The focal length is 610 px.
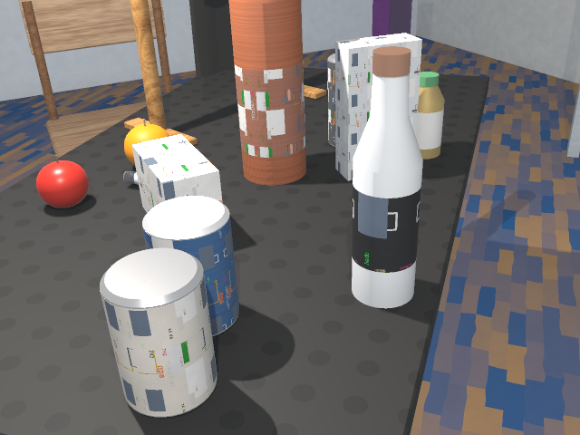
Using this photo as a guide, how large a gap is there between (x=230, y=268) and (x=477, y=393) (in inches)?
43.76

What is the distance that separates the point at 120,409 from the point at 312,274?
23.5 centimetres

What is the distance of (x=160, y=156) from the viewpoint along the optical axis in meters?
0.691

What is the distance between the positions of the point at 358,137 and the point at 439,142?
148 millimetres

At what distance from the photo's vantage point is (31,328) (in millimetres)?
560

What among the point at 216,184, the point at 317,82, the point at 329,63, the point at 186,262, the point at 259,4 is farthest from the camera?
the point at 317,82

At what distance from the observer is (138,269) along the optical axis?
17.26 inches

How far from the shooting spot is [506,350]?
1.574 m

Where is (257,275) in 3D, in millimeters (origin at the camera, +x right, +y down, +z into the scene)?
(-33, 60, 621)

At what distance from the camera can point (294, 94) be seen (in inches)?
30.09

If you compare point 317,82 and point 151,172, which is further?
point 317,82

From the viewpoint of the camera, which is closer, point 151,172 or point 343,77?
point 151,172

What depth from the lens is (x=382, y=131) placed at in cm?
49.5

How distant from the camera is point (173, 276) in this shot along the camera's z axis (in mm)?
428

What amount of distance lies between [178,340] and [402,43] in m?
0.489

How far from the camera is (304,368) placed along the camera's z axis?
49.9cm

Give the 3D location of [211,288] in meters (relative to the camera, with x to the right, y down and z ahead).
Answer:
(-0.066, 0.060, 0.512)
